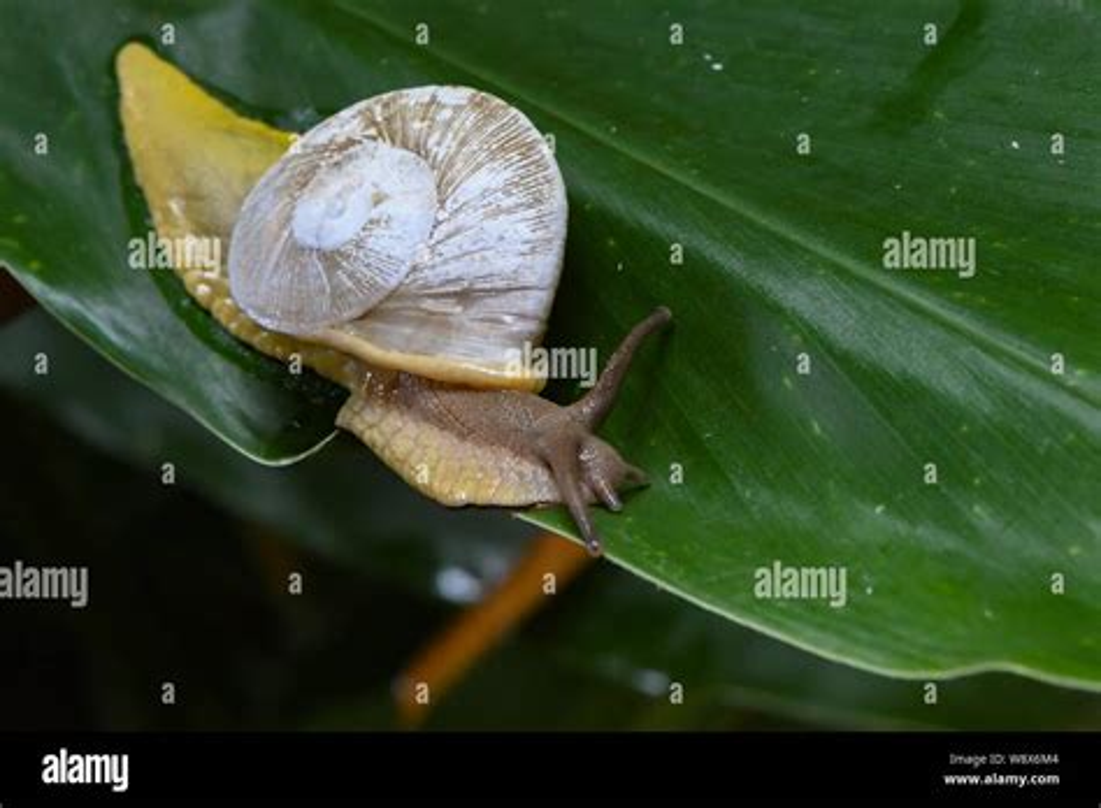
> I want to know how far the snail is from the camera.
Around 12.0 inches.
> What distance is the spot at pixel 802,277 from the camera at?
Around 11.5 inches.
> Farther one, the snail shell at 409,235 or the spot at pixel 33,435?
The spot at pixel 33,435.
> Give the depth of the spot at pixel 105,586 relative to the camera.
Around 15.9 inches.
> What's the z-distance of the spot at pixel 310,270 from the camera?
Around 12.1 inches.
